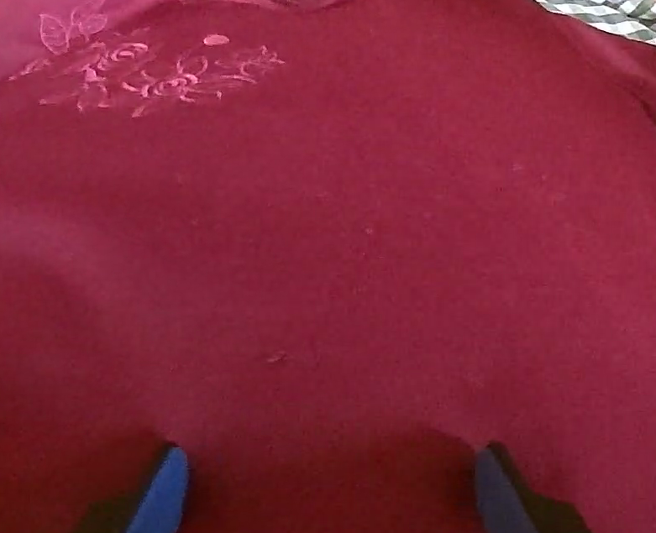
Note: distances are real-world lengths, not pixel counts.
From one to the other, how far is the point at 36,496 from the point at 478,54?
273 mm

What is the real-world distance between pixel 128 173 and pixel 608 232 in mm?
182

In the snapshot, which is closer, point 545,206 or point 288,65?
point 545,206

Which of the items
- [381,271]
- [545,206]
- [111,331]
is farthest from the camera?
[545,206]

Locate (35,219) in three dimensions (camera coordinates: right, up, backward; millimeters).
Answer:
(-97, 18, -152)

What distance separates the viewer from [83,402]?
118 mm

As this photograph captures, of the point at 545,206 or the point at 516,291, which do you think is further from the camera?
the point at 545,206

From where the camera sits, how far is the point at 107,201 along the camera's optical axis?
160 millimetres

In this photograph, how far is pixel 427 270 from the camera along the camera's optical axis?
0.515 feet

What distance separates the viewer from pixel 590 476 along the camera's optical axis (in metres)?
0.119

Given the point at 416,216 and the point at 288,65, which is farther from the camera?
the point at 288,65

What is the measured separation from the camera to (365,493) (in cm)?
11.2

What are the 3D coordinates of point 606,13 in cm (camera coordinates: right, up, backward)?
(29.1, 27.6, -43.9)

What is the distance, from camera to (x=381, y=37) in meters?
0.252

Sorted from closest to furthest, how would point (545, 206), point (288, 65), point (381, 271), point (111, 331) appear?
point (111, 331), point (381, 271), point (545, 206), point (288, 65)

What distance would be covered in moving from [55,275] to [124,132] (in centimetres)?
7.4

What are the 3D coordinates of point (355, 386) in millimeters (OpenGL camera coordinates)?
(7, -31, -129)

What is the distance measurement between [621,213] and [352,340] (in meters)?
0.136

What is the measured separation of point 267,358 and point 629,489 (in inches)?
4.30

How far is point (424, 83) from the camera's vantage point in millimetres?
226

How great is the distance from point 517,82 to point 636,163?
0.072 m

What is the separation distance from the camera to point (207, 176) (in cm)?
17.2

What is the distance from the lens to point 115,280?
14.1 centimetres
